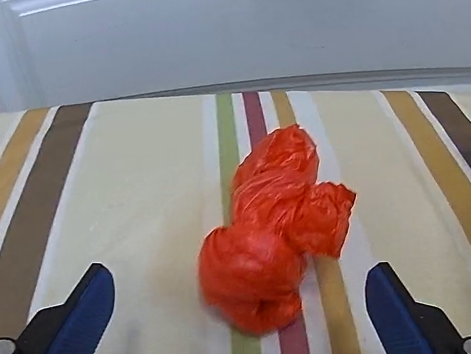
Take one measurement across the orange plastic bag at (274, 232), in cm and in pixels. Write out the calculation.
Physical size ≈ 7.4 cm
Opposite edges: (221, 312), (318, 166)
Size in the image = √((318 − 221)² + (312 − 166)²) = 175 px
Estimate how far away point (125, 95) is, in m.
0.400
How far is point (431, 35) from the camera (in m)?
0.415
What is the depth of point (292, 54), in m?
0.403
